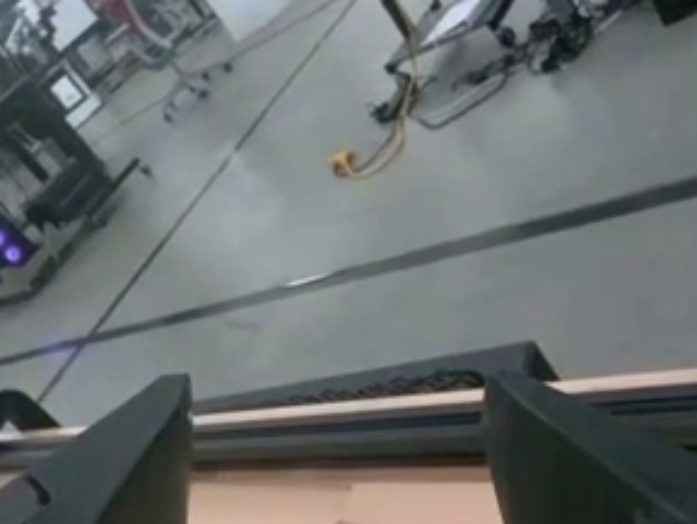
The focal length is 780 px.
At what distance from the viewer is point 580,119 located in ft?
7.758

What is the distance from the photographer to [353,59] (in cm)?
412.7

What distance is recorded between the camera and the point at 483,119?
274.4 cm

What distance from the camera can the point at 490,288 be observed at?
196.7cm

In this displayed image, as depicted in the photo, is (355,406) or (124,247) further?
(124,247)

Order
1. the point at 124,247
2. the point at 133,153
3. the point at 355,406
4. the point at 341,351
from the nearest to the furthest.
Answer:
the point at 355,406
the point at 341,351
the point at 124,247
the point at 133,153

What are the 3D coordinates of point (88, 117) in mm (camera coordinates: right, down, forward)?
(-1669, -926, 4824)

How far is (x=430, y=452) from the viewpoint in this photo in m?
0.360

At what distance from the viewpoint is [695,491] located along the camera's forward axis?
0.072m

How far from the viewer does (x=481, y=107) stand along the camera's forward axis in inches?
112.07

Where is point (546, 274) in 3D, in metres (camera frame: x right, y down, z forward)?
(0.457, 0.028, 1.890)

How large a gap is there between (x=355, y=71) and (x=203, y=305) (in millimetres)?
1676

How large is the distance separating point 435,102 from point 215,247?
3.519 feet

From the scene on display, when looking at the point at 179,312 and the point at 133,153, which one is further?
the point at 133,153

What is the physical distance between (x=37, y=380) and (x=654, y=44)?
104.72 inches

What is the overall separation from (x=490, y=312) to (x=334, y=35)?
3190 millimetres

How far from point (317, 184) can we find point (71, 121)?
2282 millimetres

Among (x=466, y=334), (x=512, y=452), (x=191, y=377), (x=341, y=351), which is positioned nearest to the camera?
(x=512, y=452)

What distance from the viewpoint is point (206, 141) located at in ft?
15.005

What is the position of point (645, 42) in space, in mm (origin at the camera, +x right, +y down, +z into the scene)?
(906, -678, 2512)

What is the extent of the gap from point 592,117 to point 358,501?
214.7cm

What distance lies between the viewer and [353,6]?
192.91 inches

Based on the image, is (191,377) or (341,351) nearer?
(341,351)
